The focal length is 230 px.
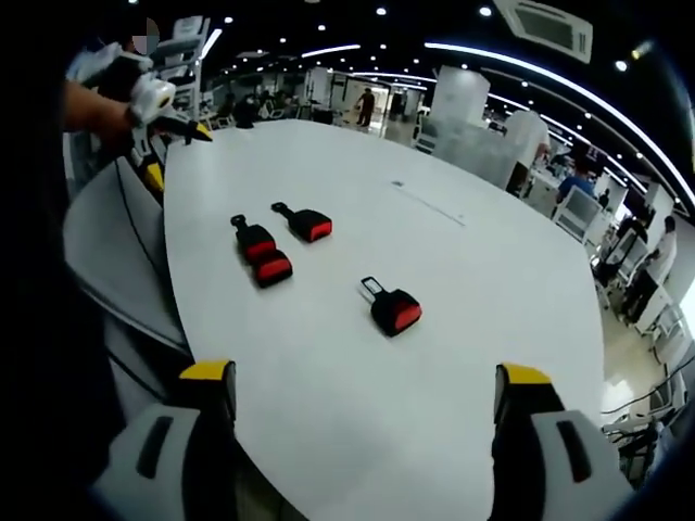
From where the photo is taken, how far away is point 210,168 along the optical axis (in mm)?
624

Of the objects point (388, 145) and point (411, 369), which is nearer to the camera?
point (411, 369)

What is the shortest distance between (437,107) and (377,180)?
16.055ft

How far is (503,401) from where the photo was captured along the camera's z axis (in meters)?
0.069

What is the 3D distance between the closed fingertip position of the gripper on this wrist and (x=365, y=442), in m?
0.110

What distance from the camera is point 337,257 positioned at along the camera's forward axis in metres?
0.357

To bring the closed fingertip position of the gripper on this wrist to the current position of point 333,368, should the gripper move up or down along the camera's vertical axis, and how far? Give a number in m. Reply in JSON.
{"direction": "down", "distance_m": 0.046}

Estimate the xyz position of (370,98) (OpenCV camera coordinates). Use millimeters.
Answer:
(433, -4603, 5073)

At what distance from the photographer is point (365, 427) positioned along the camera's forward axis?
17.9 cm

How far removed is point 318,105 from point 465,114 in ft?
11.584

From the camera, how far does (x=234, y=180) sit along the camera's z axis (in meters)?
0.550

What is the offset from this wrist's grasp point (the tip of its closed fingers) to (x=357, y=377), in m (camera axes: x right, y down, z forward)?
(-0.001, 0.054, 0.094)

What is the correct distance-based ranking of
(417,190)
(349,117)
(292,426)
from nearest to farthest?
(292,426) → (417,190) → (349,117)

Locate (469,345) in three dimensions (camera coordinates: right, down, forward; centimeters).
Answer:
(15.0, 10.4, 26.2)

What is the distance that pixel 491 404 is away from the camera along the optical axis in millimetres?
198

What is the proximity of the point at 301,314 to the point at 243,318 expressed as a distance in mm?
72

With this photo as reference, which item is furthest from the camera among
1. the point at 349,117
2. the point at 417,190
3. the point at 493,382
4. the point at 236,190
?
the point at 349,117

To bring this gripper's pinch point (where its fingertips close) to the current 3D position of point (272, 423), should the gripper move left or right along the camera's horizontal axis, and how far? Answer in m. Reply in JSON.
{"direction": "left", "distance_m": 0.081}

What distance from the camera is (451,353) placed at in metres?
0.251

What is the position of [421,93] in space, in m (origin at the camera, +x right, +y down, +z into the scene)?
(1.792, -4.622, 4.703)

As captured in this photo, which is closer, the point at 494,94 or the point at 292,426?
the point at 292,426

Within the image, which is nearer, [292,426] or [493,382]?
[292,426]

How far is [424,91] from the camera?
4.634 metres

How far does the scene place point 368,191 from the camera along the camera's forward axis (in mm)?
574

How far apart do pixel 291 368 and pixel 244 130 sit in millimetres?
1604

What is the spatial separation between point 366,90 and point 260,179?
6.513 metres

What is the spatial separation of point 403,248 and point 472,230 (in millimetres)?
232
